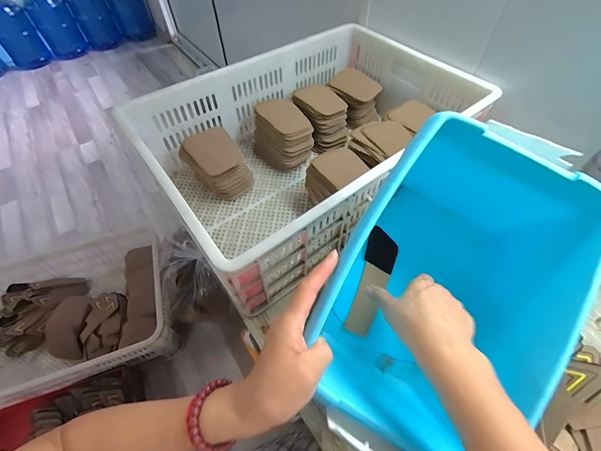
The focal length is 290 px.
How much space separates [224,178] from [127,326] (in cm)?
66.6

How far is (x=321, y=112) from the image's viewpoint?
66.9 centimetres

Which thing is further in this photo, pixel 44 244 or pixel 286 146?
pixel 44 244

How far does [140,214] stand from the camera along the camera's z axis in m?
1.508

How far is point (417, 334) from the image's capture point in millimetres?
258

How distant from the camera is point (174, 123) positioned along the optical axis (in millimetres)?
601

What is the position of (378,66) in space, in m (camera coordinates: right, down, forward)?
(0.199, -0.404, 0.737)

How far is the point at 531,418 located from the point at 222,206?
22.23 inches

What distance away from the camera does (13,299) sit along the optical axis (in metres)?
1.067

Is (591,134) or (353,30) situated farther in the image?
(353,30)

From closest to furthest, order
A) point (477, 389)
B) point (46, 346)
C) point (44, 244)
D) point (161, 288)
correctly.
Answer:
1. point (477, 389)
2. point (161, 288)
3. point (46, 346)
4. point (44, 244)

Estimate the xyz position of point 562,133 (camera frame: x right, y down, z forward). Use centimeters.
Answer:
(56.3, -19.8, 62.2)

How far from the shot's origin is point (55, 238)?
138.6cm

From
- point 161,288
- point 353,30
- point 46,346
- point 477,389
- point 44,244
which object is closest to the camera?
point 477,389

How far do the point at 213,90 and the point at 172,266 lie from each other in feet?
1.718

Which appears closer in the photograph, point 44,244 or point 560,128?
point 560,128

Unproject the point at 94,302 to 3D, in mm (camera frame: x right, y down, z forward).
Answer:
(-730, 273, 1026)

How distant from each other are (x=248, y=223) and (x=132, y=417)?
38.0 cm

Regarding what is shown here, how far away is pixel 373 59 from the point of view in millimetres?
738

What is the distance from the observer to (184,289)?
32.55 inches

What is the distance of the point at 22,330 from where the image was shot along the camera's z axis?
3.324 feet

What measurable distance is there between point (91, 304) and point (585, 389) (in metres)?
1.279

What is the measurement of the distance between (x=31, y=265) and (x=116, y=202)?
0.563 m
